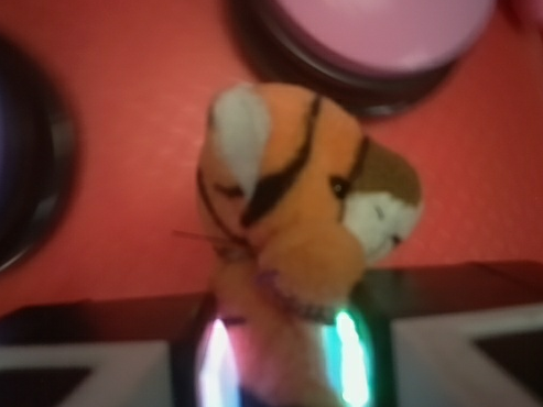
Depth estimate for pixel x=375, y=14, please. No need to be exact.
Around 9 cm.

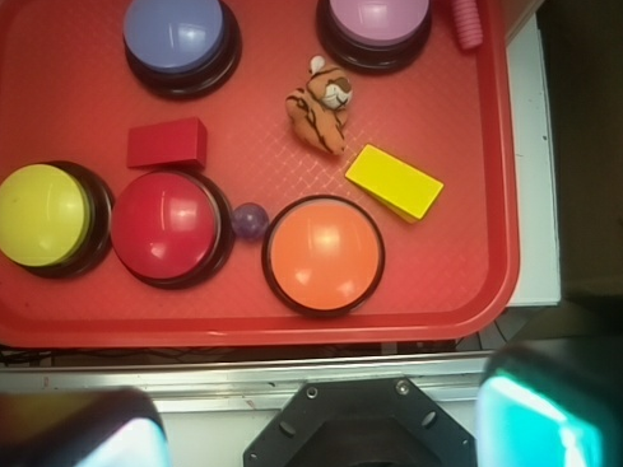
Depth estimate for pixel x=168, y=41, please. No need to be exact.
Around 29 cm.

